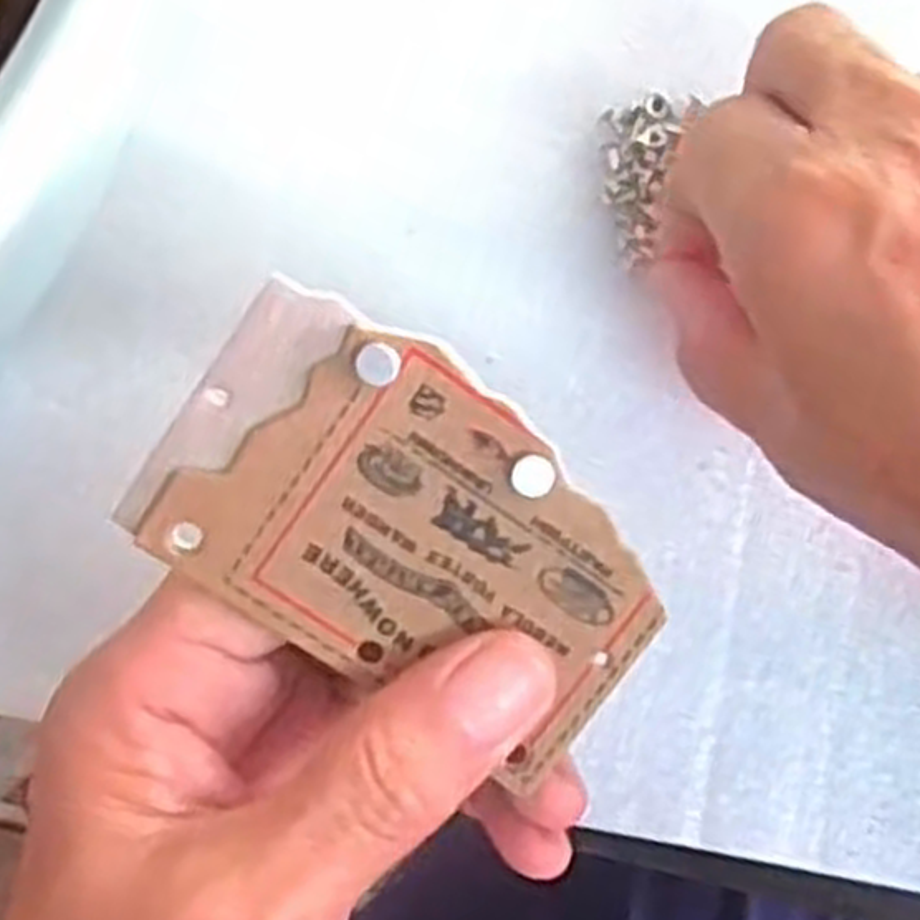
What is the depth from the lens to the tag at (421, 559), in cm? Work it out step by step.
Opposite edges: (198, 385), (627, 671)
Actual size across the line of sight ≈ 8.5 cm
Size in the image = √((627 - 198)² + (671 - 385)²) = 516 px
Focal length ≈ 1300 px
Depth = focal length · actual size / size in the image = 1300 · 8.5 / 516 = 21.4 cm
